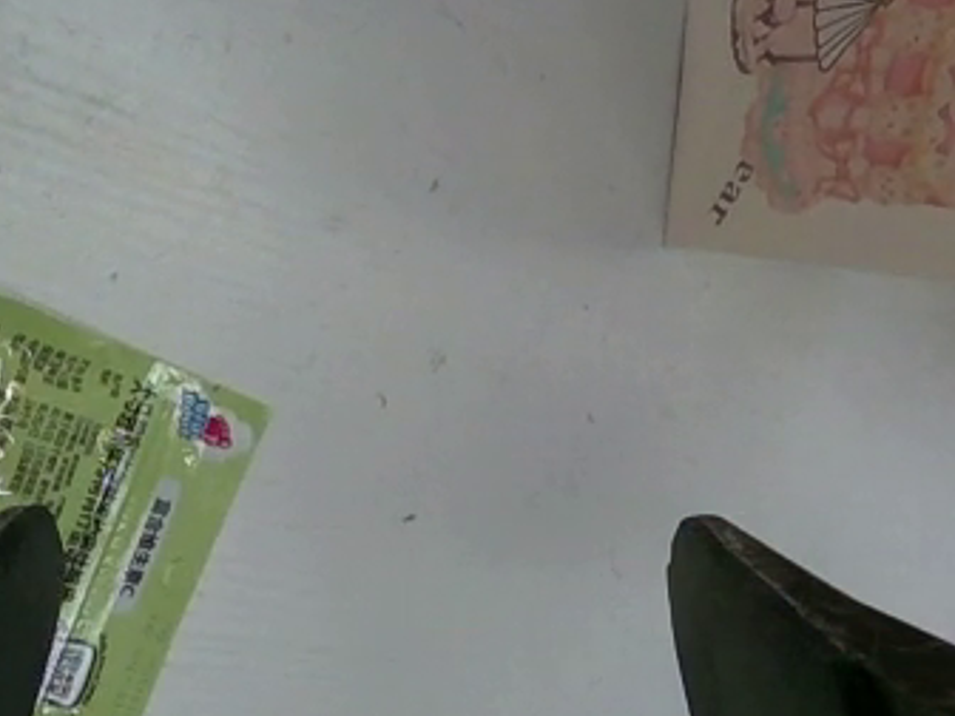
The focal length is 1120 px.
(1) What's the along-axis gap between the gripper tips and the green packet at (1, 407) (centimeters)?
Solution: 4.9
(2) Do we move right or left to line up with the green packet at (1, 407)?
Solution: left
